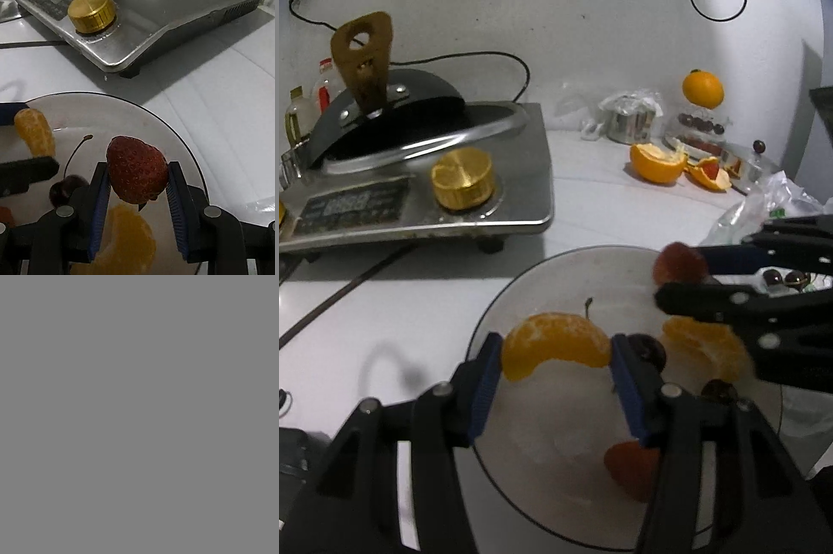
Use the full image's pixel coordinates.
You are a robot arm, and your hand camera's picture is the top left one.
(1) Quick one: is the strawberry at (x=137, y=170) under 1 cm wide? (Y/N)
Solution: N
(2) Estimate the real-world distance between the strawberry at (x=137, y=170) and the counter at (x=234, y=103). Measure in cm. No need to be exact. Number only.
Solution: 16
(3) Which one's further back, the counter at (x=234, y=103) or the strawberry at (x=137, y=170)?
Solution: counter
